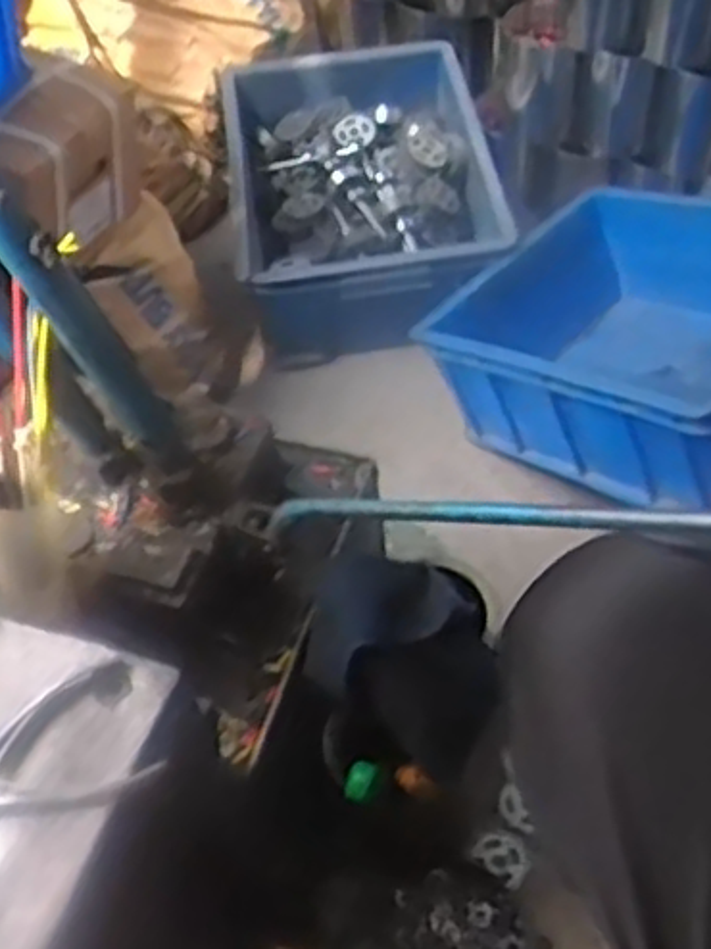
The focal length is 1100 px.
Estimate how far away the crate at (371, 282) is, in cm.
132.6
